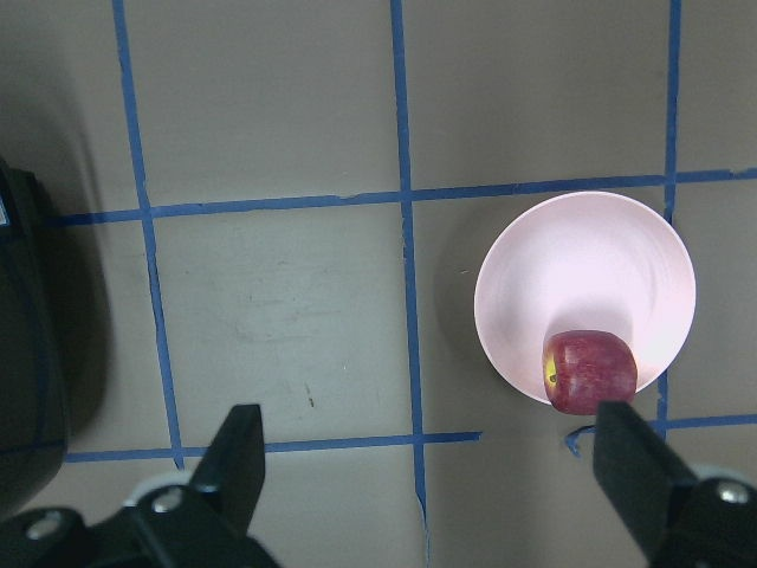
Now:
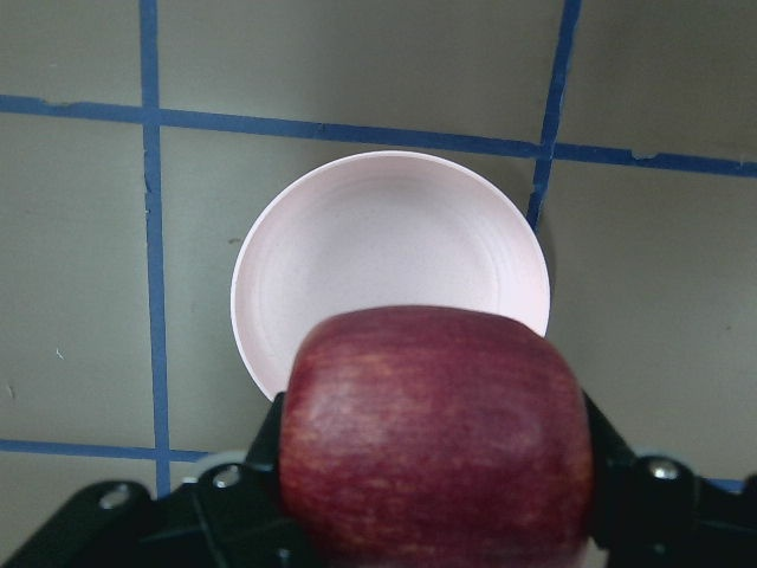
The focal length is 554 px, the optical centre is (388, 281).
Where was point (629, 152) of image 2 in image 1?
[729, 170]
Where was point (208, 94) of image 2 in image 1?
[443, 176]
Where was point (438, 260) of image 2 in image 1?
[606, 264]
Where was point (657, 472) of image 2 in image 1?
on the gripper
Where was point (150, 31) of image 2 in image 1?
[404, 142]
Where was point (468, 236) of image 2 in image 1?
[627, 244]
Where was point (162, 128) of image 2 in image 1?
[413, 203]
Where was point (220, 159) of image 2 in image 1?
[452, 217]
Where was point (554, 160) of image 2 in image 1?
[677, 184]
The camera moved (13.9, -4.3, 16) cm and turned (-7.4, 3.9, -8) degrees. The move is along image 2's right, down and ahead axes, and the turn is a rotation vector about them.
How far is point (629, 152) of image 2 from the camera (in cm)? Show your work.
Match in image 1: (729, 170)
Lens distortion: small
Corrected for the turn = (729, 170) rotated by (7.4, -3.9, 8) degrees = (705, 146)
Parallax in x = 705 - 629 = 76 px
Pixels from centre = 705 - 388 = 317 px
Depth = (focal length * move right - pixels from centre * move ahead) / parallax = (554 * 13.9 - 317 * 16) / 76 = (7700.6 - 5072) / 76 = 2628.6 / 76 = 34.6 cm
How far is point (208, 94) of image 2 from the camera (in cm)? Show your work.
Match in image 1: (443, 176)
Lens distortion: small
Corrected for the turn = (443, 176) rotated by (7.4, -3.9, 8) degrees = (426, 107)
Parallax in x = 426 - 208 = 218 px
Pixels from centre = 426 - 388 = 38 px
Depth = (focal length * move right - pixels from centre * move ahead) / parallax = (554 * 13.9 - 38 * 16) / 218 = (7700.6 - 608) / 218 = 7092.6 / 218 = 32.5 cm
